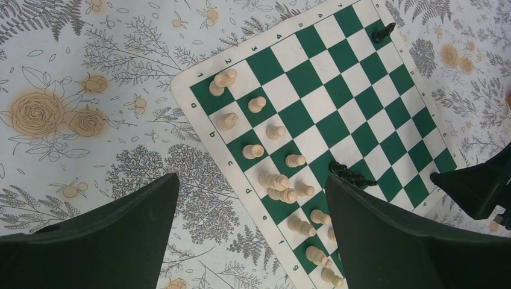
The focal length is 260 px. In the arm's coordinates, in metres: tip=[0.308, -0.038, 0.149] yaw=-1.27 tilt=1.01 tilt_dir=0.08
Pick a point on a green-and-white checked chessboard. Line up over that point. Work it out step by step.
Green-and-white checked chessboard: at (337, 82)
Where the gripper would land: (212, 177)
Offset right in the picture ≈ 0.162 m
Offset up in the picture ≈ 0.125 m
Picture right, in the arm's axes = (cos(yaw), sin(yaw)) = (cos(-1.27), sin(-1.27)) = (0.296, -0.955)
Picture up, in the arm's axes = (-sin(yaw), cos(yaw)) = (0.955, 0.296)
Move = offset right × picture right + offset up × picture up = 0.162 × (0.296, -0.955) + 0.125 × (0.955, 0.296) = (0.167, -0.118) m
Goal = tip + move = (0.308, -0.038) + (0.167, -0.118) = (0.475, -0.156) m
Distance to move = √(0.167² + (-0.118)²) = 0.204 m
Lined up before moving (within 0.02 m)? 0.204 ≥ 0.02, so no
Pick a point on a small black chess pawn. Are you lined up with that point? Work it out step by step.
Small black chess pawn: at (380, 34)
Where the gripper would land: (212, 177)
Offset right in the picture ≈ 0.225 m
Offset up in the picture ≈ 0.196 m
Picture right, in the arm's axes = (cos(yaw), sin(yaw)) = (cos(-1.27), sin(-1.27)) = (0.296, -0.955)
Picture up, in the arm's axes = (-sin(yaw), cos(yaw)) = (0.955, 0.296)
Move = offset right × picture right + offset up × picture up = 0.225 × (0.296, -0.955) + 0.196 × (0.955, 0.296) = (0.254, -0.157) m
Goal = tip + move = (0.308, -0.038) + (0.254, -0.157) = (0.562, -0.195) m
Distance to move = √(0.254² + (-0.157)²) = 0.299 m
Lined up (within 0.02 m)? 0.299 ≥ 0.02, so no
